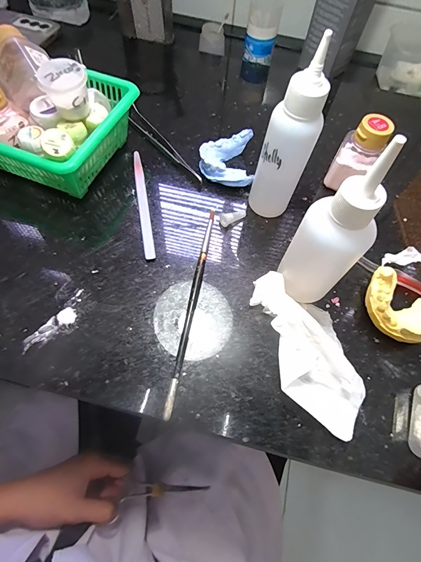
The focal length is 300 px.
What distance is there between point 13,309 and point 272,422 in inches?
8.76

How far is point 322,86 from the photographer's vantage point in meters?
0.20

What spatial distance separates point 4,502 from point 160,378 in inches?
8.83

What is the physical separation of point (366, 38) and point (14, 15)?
0.52m

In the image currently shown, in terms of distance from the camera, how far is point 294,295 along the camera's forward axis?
25.6 cm

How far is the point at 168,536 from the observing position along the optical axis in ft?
1.11

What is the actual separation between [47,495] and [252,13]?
61.5 cm

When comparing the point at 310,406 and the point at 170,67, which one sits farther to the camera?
the point at 170,67

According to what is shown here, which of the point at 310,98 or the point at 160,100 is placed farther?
the point at 160,100

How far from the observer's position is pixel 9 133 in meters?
0.28

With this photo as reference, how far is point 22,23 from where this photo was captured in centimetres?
41.6

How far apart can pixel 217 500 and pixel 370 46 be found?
0.69m

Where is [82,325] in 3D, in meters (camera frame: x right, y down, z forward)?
(-0.103, 0.036, 0.244)

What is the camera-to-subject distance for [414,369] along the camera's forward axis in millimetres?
244

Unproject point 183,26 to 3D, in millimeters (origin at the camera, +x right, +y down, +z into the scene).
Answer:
(-43, -402, 480)

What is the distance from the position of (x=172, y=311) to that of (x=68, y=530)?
0.26 meters

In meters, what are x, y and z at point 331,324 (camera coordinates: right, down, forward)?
(0.102, 0.037, 0.254)

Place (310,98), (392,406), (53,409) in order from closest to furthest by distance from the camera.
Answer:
(310,98) → (392,406) → (53,409)

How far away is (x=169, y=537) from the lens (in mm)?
337

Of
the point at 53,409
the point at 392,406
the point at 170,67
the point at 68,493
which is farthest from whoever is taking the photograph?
the point at 170,67

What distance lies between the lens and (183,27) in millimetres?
481

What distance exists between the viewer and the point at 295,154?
0.24m

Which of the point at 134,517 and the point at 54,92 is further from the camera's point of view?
the point at 134,517
